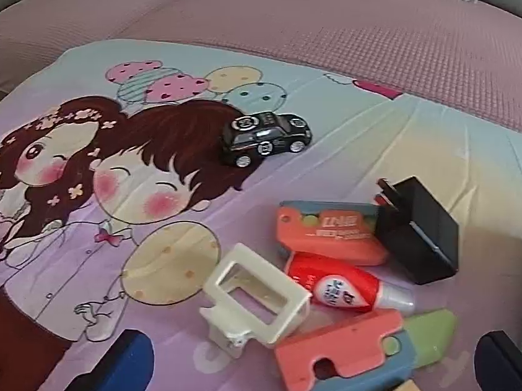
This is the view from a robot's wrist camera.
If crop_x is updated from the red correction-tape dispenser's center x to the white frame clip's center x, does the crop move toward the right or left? left
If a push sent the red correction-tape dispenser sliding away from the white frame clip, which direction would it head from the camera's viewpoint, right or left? right
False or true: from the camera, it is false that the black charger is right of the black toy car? false
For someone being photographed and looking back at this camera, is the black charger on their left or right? left
